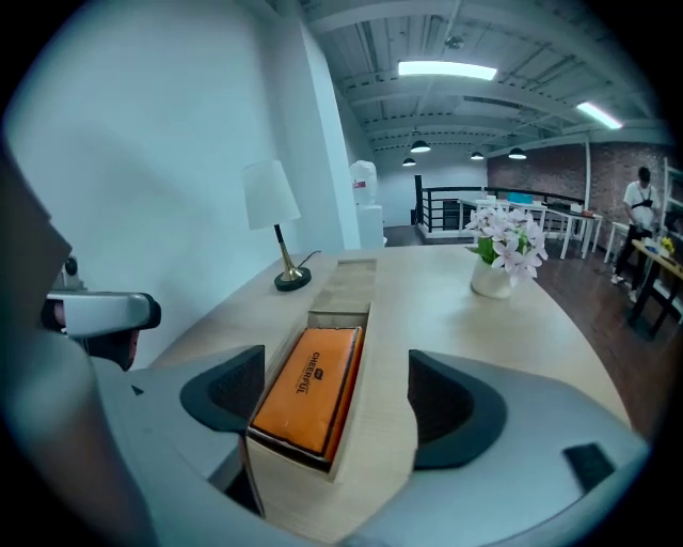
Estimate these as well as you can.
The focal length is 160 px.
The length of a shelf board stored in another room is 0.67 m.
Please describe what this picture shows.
A gripper is positioned above a light wooden table holding an orange pack in a wooden box, a lamp and a pot of pale flowers, while a person stands by a table in the background of a large room.
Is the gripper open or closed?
The gripper is open.
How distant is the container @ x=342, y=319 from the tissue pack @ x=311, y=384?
Roughly 0.128 metres
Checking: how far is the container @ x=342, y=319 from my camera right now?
Roughly 0.268 metres
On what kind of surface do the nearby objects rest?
They rest on a light-coloured wooden table.
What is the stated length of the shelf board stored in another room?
0.67 m
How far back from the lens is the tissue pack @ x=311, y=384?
Roughly 0.150 metres
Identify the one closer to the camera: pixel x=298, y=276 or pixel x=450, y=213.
Pixel x=298, y=276
